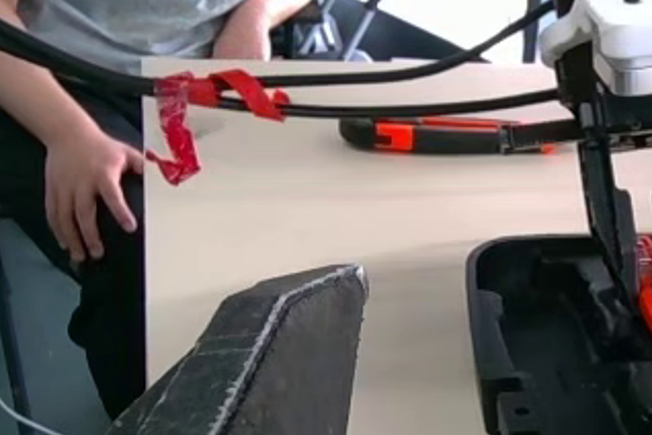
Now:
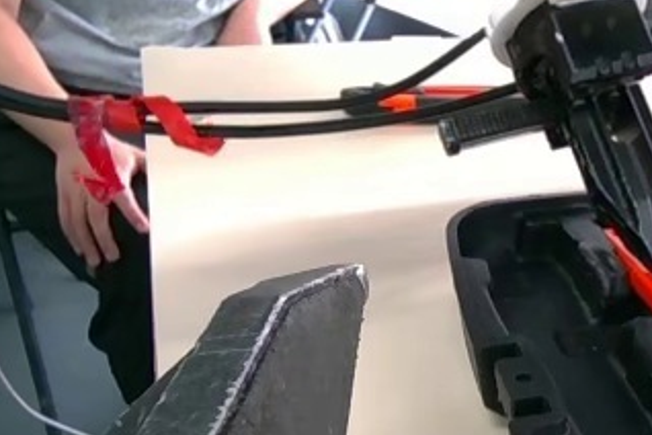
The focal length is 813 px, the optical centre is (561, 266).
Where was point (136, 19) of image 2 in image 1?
[135, 16]
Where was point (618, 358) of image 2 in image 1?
[610, 399]
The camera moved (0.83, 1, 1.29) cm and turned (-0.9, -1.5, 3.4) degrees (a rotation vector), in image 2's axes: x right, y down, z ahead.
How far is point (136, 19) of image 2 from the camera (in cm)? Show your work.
In image 1: (135, 16)
Lens distortion: small
Corrected for the turn = (135, 16) rotated by (0.9, 1.5, -3.4) degrees = (146, 30)
Shift in y = 30 - 19 = 11 px
Pixels from centre = 30 - 266 = -236 px
Depth = (focal length · move down - pixels from centre · move ahead) / shift = (813 · 1 - (-236) · 1.29) / 11 = (813 - (-304.44)) / 11 = 1117.44 / 11 = 101.6 cm
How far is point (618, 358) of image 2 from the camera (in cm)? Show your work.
In image 1: (610, 399)
Lens distortion: small
Corrected for the turn = (610, 399) rotated by (0.9, 1.5, -3.4) degrees = (639, 382)
Shift in y = 382 - 358 = 24 px
Pixels from centre = 382 - 266 = 116 px
Depth = (focal length · move down - pixels from centre · move ahead) / shift = (813 · 1 - 116 · 1.29) / 24 = (813 - 149.64) / 24 = 663.36 / 24 = 27.6 cm
